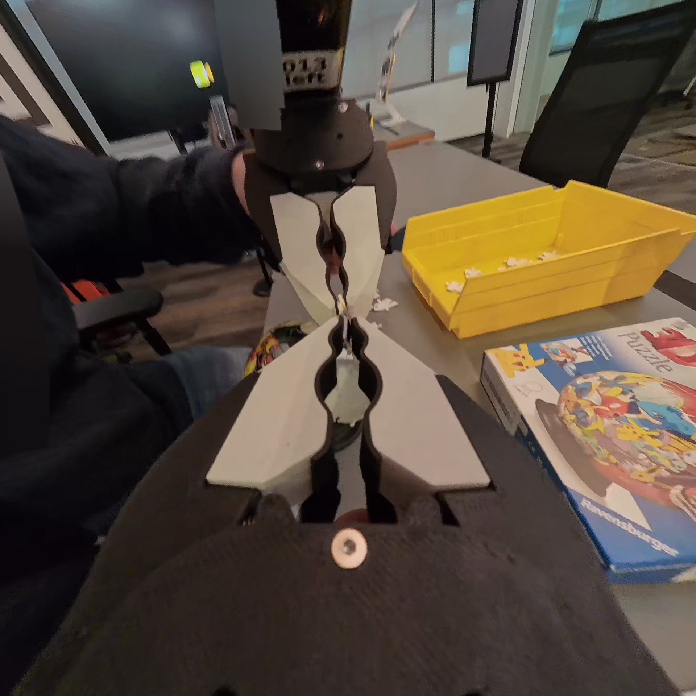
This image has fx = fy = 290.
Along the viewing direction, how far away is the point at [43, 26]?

93.6 inches.

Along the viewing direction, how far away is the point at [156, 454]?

11.2 inches.

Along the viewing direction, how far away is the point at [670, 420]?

8.8 inches.

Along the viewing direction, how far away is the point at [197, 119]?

112.4 inches.

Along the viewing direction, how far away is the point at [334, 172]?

6.9 inches.

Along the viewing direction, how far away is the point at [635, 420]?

9.0 inches.

